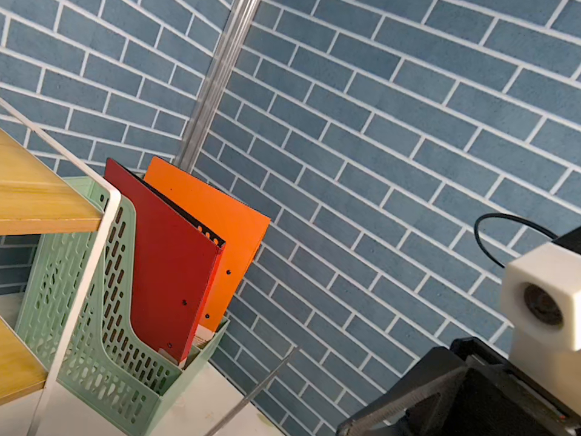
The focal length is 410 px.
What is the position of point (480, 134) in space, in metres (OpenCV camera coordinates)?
(0.269, -0.107, 0.692)

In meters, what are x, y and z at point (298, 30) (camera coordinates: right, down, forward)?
(0.003, -0.312, 0.814)

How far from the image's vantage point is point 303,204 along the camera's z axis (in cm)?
80.2

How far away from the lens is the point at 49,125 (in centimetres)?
60.4

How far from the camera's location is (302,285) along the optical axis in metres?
0.799

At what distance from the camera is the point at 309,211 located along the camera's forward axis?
79.8 cm

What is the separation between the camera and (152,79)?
746 millimetres

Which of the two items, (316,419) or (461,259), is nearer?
(461,259)

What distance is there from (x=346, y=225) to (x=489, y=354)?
521mm

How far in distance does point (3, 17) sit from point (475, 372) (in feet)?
2.020

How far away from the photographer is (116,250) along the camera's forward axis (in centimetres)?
56.9

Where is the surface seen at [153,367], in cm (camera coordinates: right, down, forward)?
(-21.9, 22.4, 59.8)

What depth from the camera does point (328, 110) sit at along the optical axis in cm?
78.8

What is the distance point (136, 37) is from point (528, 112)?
0.594 meters

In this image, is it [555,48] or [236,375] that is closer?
[555,48]

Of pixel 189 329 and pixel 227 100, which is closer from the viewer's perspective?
pixel 189 329

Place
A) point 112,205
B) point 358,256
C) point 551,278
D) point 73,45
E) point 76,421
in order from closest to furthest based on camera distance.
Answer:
point 551,278 → point 112,205 → point 76,421 → point 73,45 → point 358,256

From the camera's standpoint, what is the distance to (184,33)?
2.497ft

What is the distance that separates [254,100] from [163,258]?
0.408 metres

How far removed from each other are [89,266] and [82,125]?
0.416 meters

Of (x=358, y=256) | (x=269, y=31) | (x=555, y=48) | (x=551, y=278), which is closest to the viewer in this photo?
(x=551, y=278)

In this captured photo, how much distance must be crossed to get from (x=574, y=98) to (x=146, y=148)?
676 millimetres

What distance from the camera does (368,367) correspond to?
0.745 metres
